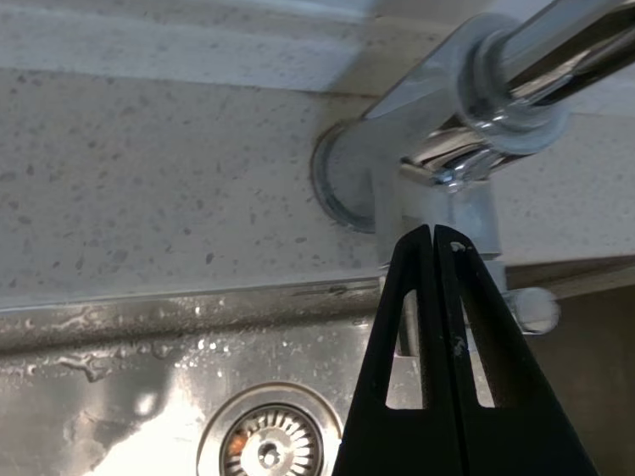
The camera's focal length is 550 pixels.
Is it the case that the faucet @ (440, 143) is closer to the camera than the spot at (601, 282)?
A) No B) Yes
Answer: B)
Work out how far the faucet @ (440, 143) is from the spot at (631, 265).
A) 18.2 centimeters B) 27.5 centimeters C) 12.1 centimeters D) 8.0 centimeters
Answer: B)
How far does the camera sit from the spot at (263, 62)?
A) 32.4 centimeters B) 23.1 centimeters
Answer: B)
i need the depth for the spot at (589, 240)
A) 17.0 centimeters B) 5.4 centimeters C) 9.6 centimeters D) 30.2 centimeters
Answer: D)
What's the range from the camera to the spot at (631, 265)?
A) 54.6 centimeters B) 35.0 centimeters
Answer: B)
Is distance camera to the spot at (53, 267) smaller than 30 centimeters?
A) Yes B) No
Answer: A)
